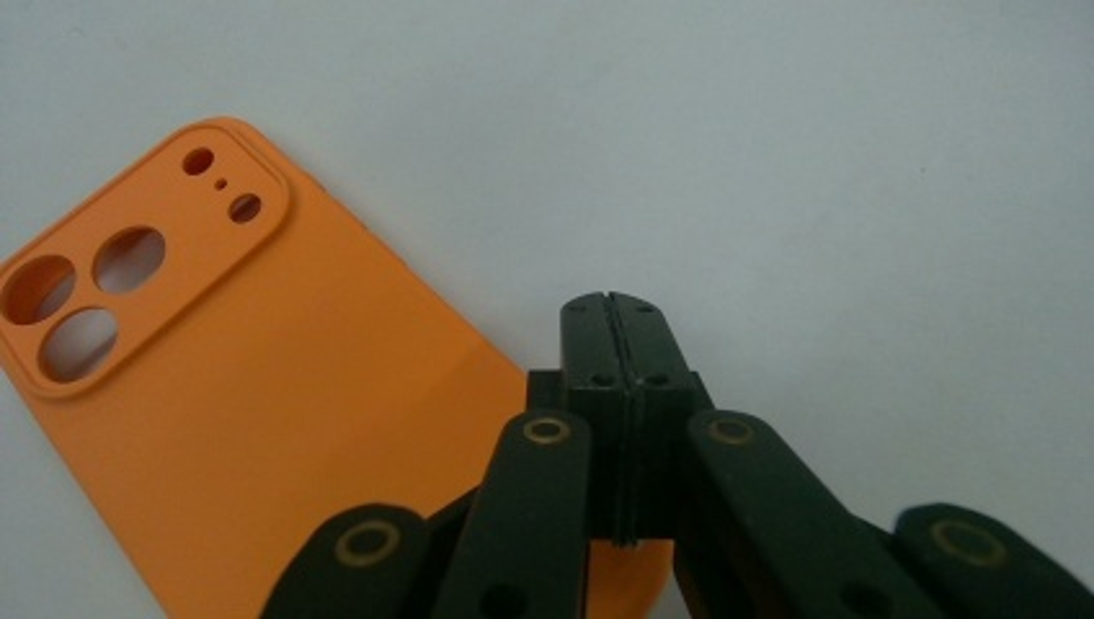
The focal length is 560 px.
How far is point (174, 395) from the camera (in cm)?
11.2
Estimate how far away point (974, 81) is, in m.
0.138
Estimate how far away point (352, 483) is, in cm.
9.7
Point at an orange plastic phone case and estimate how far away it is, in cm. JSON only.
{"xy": [259, 385], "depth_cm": 11.1}
